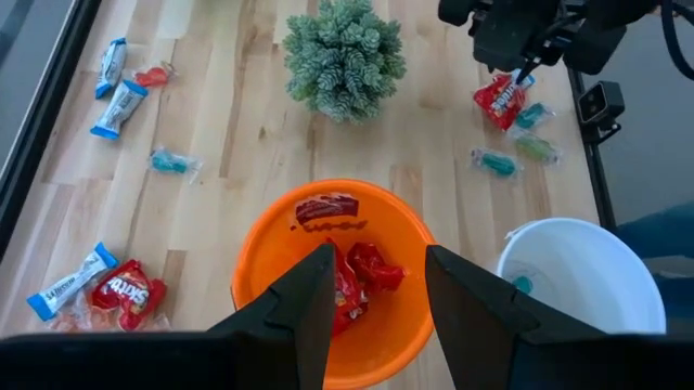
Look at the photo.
To slide the red candy packet at x=126, y=291 away from the centre of the photo, which side of it should I push, left or right?
(A) right
(B) left
(A) right

If you were aiming the camera, would you swing it right or left to put the red candy packet at x=126, y=291 dead centre?
(A) right
(B) left
(B) left

